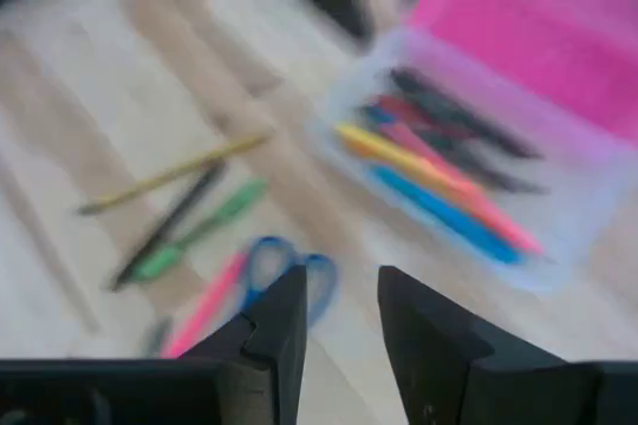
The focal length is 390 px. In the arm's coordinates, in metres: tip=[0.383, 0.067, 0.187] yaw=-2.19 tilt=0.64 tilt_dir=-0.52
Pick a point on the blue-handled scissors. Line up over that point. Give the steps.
Blue-handled scissors: pixel (273, 255)
Where the gripper would land: (339, 307)
Error right in the picture ≈ -0.053 m
Error up in the picture ≈ 0.041 m
Picture right, in the arm's axes = (cos(yaw), sin(yaw)) = (cos(-2.19), sin(-2.19)) = (-0.580, -0.814)
Picture up, in the arm's axes = (-sin(yaw), cos(yaw)) = (0.814, -0.580)
Move = error right * picture right + error up * picture up = -0.053 * (-0.580, -0.814) + 0.041 * (0.814, -0.580) = (0.064, 0.019) m
New position = tip + move = (0.383, 0.067) + (0.064, 0.019) = (0.447, 0.086) m
Distance to move = sqrt(0.064^2 + 0.019^2) = 0.067 m
Lined up before moving (within 0.02 m)? 0.067 >= 0.02, so no
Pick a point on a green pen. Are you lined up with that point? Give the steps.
Green pen: pixel (249, 194)
Where the gripper would land: (339, 307)
Error right in the picture ≈ -0.074 m
Error up in the picture ≈ 0.093 m
Picture right, in the arm's axes = (cos(yaw), sin(yaw)) = (cos(-2.19), sin(-2.19)) = (-0.580, -0.814)
Picture up, in the arm's axes = (-sin(yaw), cos(yaw)) = (0.814, -0.580)
Move = error right * picture right + error up * picture up = -0.074 * (-0.580, -0.814) + 0.093 * (0.814, -0.580) = (0.119, 0.006) m
New position = tip + move = (0.383, 0.067) + (0.119, 0.006) = (0.502, 0.073) m
Distance to move = sqrt(0.119^2 + 0.006^2) = 0.119 m
Lined up (within 0.02 m)? 0.119 >= 0.02, so no
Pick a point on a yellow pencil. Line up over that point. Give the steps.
Yellow pencil: pixel (249, 142)
Where the gripper would land: (339, 307)
Error right in the picture ≈ -0.078 m
Error up in the picture ≈ 0.145 m
Picture right, in the arm's axes = (cos(yaw), sin(yaw)) = (cos(-2.19), sin(-2.19)) = (-0.580, -0.814)
Picture up, in the arm's axes = (-sin(yaw), cos(yaw)) = (0.814, -0.580)
Move = error right * picture right + error up * picture up = -0.078 * (-0.580, -0.814) + 0.145 * (0.814, -0.580) = (0.163, -0.021) m
New position = tip + move = (0.383, 0.067) + (0.163, -0.021) = (0.546, 0.046) m
Distance to move = sqrt(0.163^2 + (-0.021)^2) = 0.164 m
Lined up before moving (within 0.02 m)? 0.164 >= 0.02, so no
